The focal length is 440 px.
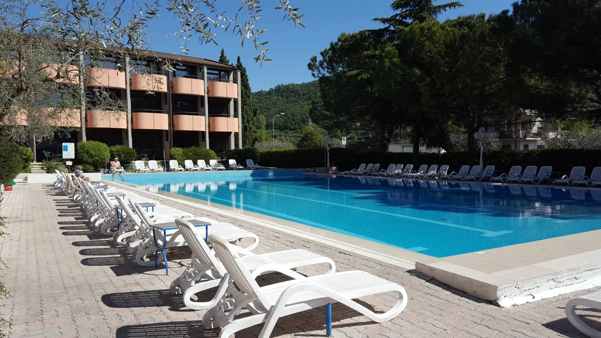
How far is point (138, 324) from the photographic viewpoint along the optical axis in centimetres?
369

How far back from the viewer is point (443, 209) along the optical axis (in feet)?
42.5

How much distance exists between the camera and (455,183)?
789 inches

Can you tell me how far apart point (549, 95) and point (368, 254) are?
46.5 ft

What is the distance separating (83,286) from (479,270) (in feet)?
14.3

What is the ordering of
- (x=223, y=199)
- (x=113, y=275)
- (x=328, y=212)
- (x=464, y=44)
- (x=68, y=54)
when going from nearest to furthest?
(x=113, y=275) < (x=68, y=54) < (x=328, y=212) < (x=223, y=199) < (x=464, y=44)

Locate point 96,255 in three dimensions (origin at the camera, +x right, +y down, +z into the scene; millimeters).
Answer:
(-2975, 1256, 6449)

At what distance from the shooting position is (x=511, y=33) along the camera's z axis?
18.2 meters

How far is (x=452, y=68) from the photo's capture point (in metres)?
21.6

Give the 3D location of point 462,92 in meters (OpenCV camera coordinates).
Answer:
(7.70, -3.67, 21.08)

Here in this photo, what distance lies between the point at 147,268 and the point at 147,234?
0.46m

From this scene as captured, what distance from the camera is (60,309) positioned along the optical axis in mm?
4109

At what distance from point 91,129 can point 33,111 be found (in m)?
23.3

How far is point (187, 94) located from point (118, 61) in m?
29.0

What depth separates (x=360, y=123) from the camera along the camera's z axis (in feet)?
96.7

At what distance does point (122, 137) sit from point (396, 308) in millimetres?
32970

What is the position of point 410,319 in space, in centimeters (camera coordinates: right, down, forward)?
(92, 126, 370)

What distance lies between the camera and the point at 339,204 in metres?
14.7

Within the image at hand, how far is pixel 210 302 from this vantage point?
403cm

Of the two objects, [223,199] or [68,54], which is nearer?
[68,54]

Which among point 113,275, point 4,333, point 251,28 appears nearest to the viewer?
point 4,333

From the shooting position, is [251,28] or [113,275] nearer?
[251,28]

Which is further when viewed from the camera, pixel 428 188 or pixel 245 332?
pixel 428 188
